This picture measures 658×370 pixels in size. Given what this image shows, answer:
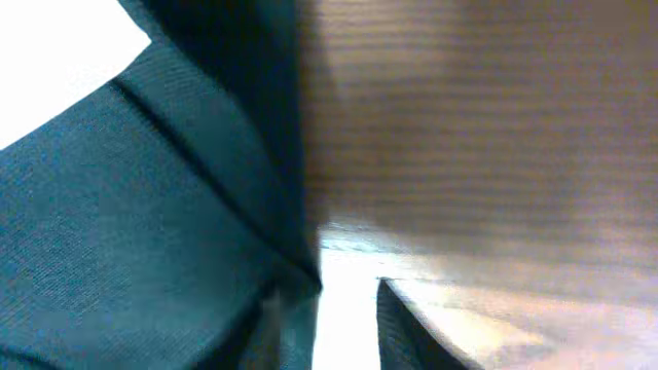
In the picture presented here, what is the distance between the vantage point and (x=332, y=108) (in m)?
0.115

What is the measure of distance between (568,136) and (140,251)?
0.156 metres

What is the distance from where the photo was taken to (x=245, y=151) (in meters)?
0.115

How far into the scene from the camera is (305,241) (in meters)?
0.123

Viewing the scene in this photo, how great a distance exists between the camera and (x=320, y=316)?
127 mm

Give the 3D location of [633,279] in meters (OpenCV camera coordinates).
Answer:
(0.107, 0.033, 0.115)

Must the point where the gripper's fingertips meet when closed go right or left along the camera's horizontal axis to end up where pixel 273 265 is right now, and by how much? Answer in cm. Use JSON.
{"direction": "left", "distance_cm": 1.9}

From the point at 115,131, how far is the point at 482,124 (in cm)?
12.7

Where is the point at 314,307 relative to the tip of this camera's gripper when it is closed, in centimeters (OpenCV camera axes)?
(-0.4, 1.2, 3.1)

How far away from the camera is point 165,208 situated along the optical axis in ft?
0.395

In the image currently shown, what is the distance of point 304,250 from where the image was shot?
0.401 feet

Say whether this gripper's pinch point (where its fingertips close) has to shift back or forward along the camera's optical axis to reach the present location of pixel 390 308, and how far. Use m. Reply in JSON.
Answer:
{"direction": "back", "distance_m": 0.019}

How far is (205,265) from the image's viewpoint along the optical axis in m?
0.123

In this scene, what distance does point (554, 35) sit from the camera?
0.348 feet

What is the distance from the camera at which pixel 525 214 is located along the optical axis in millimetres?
115

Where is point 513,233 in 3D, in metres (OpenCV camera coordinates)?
(0.066, 0.018, 0.116)

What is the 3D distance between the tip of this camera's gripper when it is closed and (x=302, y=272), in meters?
0.029

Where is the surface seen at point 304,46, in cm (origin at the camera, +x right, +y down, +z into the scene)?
(-0.7, -4.6, 11.3)

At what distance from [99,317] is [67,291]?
0.051 feet

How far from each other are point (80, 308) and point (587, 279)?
0.190 metres

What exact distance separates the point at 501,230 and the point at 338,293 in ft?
0.205

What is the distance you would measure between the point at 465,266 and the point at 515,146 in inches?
1.78
